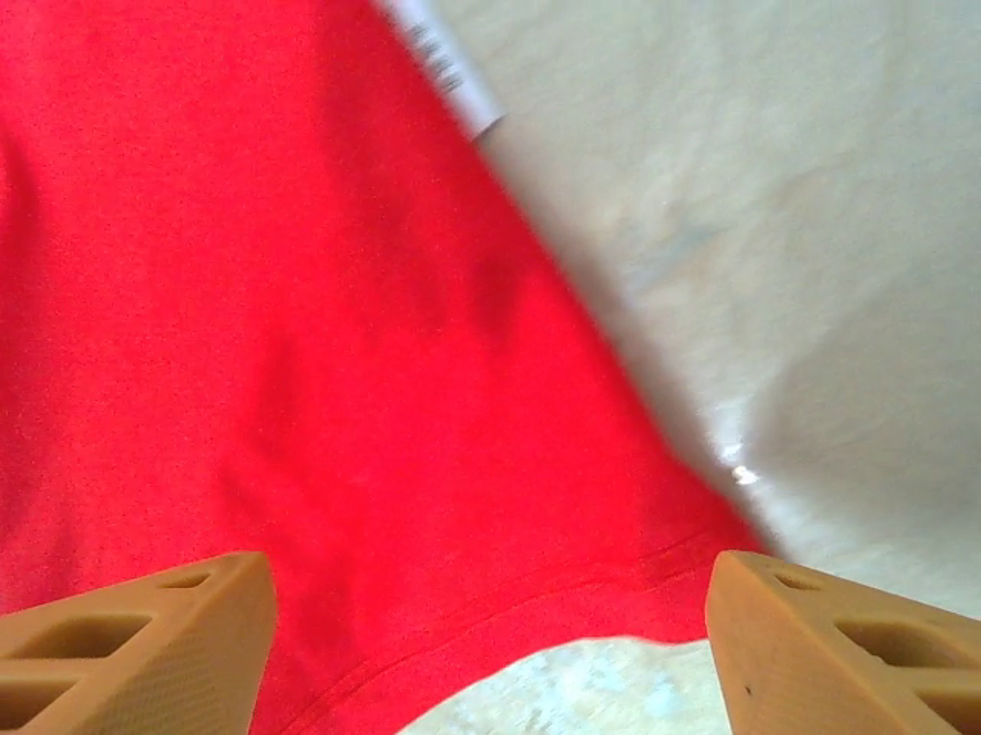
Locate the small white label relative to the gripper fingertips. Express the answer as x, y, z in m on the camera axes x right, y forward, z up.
(-0.010, 0.011, 0.090)
